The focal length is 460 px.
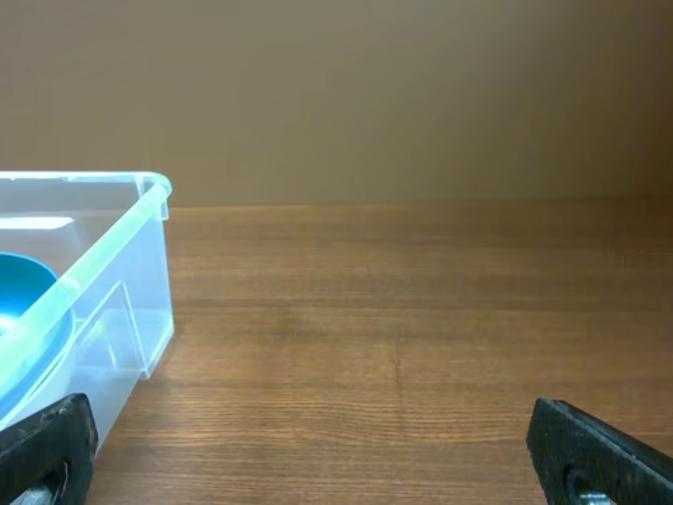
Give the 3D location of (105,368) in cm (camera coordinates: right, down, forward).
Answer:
(-14.5, 7.3, 28.1)

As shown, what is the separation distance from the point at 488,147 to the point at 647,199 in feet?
0.802

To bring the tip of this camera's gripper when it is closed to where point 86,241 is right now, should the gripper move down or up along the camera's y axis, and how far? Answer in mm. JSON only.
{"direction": "up", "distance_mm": 43}

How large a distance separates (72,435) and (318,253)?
0.435m

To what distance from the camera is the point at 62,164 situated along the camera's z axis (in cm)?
58.9

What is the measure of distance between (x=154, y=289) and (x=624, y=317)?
0.406 m

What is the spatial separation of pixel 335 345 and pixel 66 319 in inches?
8.67

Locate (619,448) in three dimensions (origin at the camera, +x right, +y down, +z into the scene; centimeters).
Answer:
(4.5, 3.1, 7.3)

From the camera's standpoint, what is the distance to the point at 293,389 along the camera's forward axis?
340mm

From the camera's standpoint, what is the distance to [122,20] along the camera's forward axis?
503 mm

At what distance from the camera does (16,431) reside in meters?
0.070

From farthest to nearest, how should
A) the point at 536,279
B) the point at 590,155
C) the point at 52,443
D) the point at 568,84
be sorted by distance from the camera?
the point at 590,155
the point at 568,84
the point at 536,279
the point at 52,443

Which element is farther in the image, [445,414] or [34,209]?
[34,209]

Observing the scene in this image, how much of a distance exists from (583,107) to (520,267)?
0.247m

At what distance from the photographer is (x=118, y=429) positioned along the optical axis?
30.7cm

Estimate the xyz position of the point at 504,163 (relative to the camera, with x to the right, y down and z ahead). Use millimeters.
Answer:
(223, -119, 612)

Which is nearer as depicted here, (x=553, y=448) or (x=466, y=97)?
(x=553, y=448)

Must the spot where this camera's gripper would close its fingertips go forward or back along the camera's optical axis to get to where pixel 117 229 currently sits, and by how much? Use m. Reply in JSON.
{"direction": "forward", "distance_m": 0.170}

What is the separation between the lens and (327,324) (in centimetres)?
40.5

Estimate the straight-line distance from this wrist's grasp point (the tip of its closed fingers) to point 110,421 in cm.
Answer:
26.9

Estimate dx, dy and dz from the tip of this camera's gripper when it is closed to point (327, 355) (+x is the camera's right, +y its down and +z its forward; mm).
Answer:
(-5, 50, 277)

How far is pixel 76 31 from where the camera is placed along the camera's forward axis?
19.98 inches

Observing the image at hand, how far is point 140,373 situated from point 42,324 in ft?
0.599

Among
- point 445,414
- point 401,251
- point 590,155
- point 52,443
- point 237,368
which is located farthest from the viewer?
point 590,155

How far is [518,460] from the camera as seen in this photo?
0.290 metres

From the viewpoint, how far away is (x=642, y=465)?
6.8cm
